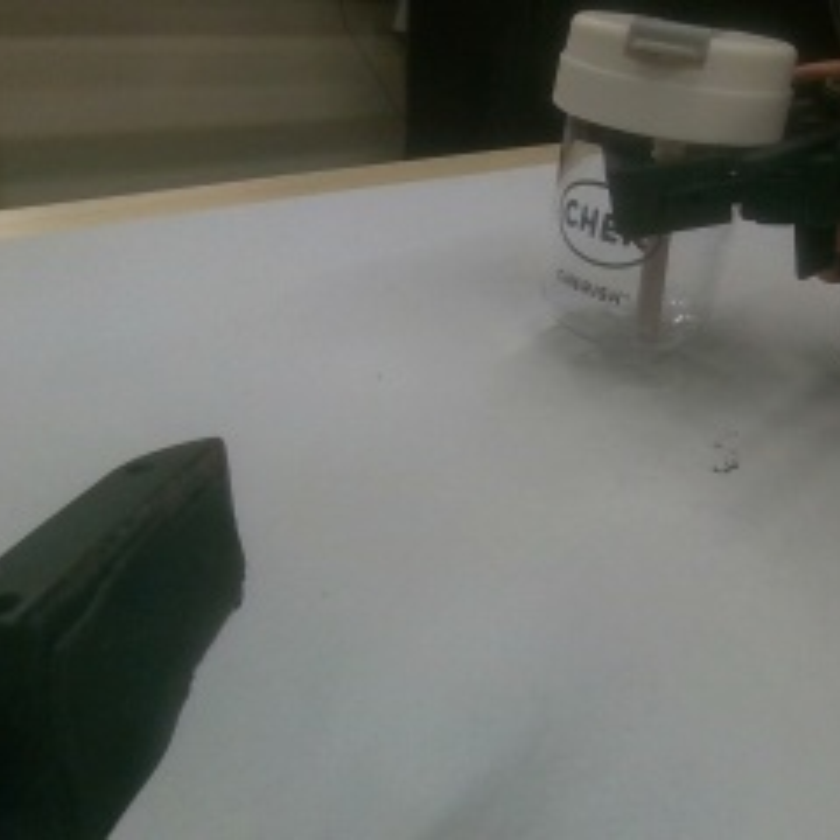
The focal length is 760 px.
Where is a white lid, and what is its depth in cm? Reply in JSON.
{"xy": [659, 78], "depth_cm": 23.9}
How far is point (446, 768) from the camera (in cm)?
16.1
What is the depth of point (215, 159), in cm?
159.6
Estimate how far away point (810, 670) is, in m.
0.195
